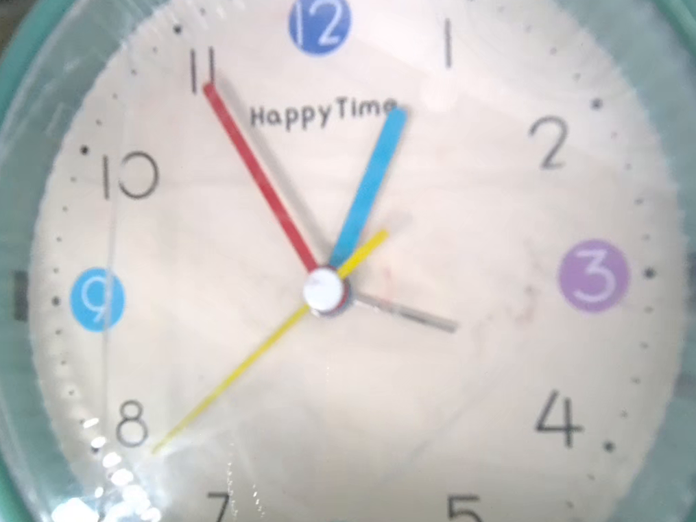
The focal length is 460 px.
**Please tell me the depth of pixel (513, 245) as seen from the camera. (Unit: m)**
0.073 meters

**what depth is pixel (492, 176) at
(Unit: m)**
0.075 meters

**What is the depth value of pixel (435, 191) in m?**
0.076 meters

**how far away is pixel (468, 199) from the camera in this shot
(Unit: m)**
0.075 meters

**How far does pixel (291, 77) lie from the point of view of this shot in m?**
0.079 meters

